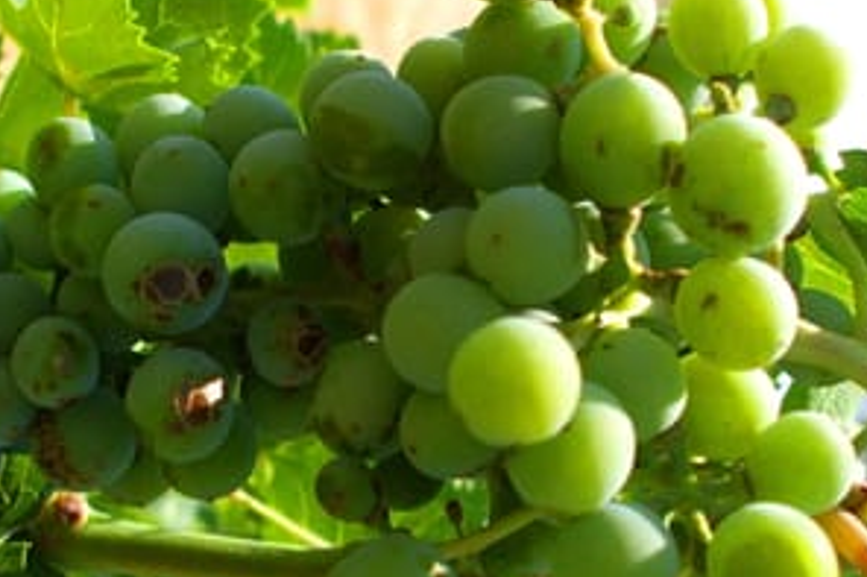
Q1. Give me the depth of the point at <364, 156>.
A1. 25 cm

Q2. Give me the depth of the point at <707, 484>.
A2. 26 cm

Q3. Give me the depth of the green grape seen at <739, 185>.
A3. 24 cm

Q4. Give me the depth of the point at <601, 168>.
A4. 24 cm

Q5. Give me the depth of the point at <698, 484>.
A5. 26 cm

